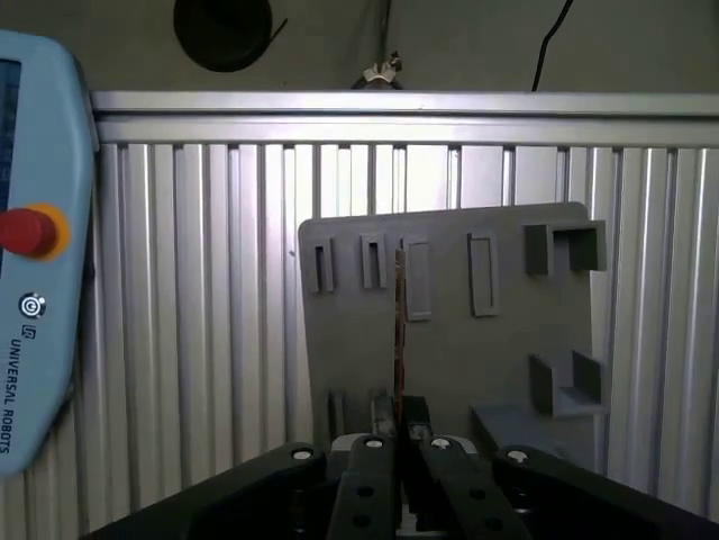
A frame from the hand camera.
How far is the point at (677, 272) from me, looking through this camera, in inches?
12.8 inches
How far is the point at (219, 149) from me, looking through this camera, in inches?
12.5 inches
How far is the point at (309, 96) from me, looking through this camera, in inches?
12.3 inches
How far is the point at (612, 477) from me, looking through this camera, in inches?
13.2 inches
